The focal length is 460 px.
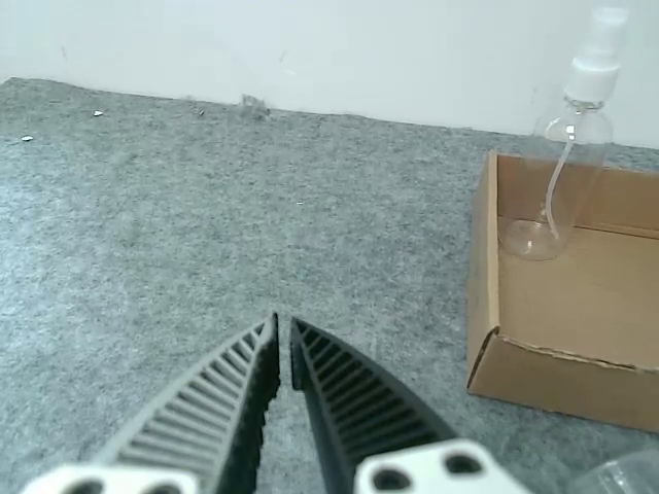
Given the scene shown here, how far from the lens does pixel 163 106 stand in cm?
47.8

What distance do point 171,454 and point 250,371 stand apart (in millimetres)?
27

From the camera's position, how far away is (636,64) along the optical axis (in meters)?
0.38

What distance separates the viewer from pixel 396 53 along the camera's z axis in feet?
1.36

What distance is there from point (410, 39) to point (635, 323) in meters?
0.28

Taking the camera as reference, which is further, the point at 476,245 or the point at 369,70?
the point at 369,70

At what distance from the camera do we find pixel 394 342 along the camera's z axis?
10.34 inches

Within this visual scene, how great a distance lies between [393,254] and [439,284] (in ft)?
0.12

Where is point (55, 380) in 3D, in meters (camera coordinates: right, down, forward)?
(-0.145, 0.070, 0.247)

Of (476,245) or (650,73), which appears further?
(650,73)

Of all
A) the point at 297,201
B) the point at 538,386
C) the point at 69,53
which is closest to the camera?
the point at 538,386

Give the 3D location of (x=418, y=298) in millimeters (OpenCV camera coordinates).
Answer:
(56, 31, 286)

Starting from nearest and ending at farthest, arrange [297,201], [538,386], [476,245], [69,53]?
[538,386]
[476,245]
[297,201]
[69,53]

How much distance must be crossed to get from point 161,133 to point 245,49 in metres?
0.11

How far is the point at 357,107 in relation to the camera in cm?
45.8

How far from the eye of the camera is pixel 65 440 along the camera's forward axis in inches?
8.77

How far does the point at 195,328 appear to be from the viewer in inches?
10.66

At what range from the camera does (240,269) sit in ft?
1.00

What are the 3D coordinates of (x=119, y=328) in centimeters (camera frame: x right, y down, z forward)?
(-12.1, 4.7, 27.2)

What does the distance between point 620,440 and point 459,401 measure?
7.5cm

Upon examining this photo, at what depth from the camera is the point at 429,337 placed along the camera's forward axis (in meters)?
0.27

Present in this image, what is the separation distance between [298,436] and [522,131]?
353 mm

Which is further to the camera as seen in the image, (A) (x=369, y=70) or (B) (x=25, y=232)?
(A) (x=369, y=70)
